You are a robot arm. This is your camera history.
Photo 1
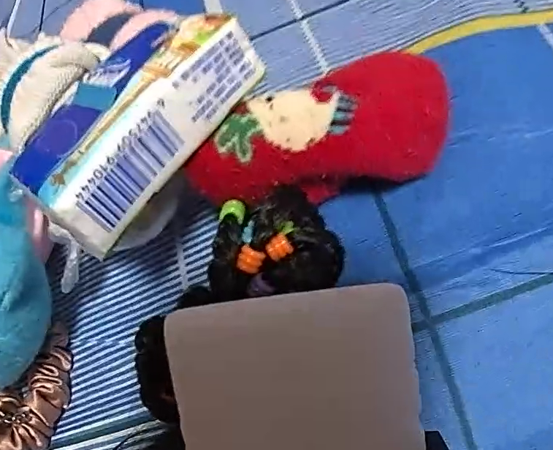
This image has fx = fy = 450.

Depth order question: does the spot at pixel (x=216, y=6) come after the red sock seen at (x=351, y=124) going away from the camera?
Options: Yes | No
Yes
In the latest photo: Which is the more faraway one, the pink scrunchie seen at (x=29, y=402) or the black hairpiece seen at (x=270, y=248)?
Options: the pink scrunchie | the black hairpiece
the pink scrunchie
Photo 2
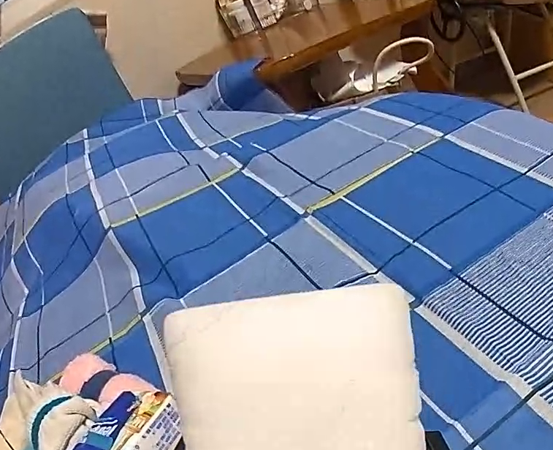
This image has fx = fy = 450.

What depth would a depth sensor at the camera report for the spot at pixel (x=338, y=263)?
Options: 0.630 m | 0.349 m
0.349 m
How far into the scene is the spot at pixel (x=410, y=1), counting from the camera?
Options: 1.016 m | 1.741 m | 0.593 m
1.016 m
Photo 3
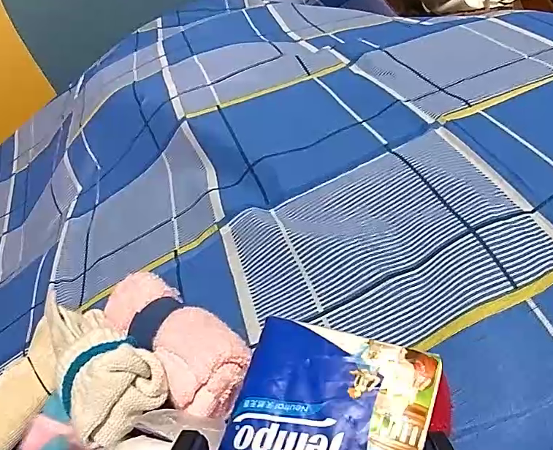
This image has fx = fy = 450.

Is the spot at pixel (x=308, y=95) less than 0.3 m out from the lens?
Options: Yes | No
No
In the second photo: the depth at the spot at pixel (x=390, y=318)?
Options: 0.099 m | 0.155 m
0.099 m
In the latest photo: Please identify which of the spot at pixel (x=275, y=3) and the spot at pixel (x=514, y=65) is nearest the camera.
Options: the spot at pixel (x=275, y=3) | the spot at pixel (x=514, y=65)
the spot at pixel (x=514, y=65)
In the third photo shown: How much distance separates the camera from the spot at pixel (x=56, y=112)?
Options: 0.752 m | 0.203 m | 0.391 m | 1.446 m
0.752 m
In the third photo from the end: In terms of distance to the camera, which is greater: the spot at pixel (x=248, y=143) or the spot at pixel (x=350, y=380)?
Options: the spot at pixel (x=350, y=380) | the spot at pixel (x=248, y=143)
the spot at pixel (x=248, y=143)
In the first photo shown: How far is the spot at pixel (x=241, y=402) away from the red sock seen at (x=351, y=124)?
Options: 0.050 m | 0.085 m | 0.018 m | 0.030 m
0.085 m
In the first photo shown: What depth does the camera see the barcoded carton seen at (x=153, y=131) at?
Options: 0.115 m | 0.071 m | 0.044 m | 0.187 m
0.115 m
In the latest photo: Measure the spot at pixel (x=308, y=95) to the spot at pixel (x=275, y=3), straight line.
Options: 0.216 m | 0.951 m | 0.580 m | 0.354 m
0.354 m
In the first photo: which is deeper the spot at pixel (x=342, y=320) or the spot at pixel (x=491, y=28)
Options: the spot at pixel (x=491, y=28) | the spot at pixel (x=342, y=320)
the spot at pixel (x=491, y=28)
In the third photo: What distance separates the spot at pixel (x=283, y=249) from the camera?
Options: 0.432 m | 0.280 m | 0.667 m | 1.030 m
0.280 m
